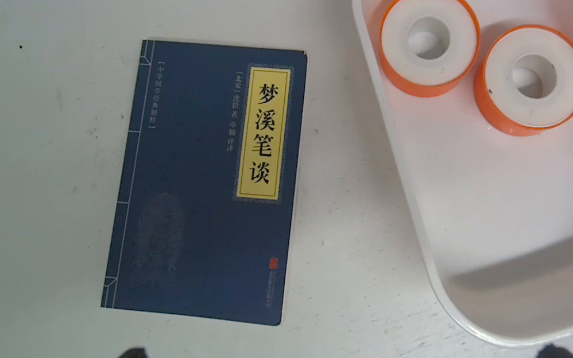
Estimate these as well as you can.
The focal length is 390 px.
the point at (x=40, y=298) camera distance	12.6 in
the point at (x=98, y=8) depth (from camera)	13.1 in
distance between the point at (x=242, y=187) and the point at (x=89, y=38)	6.8 in
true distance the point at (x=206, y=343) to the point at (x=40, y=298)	4.9 in
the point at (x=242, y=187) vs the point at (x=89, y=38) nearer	the point at (x=242, y=187)
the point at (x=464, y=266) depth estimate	10.2 in
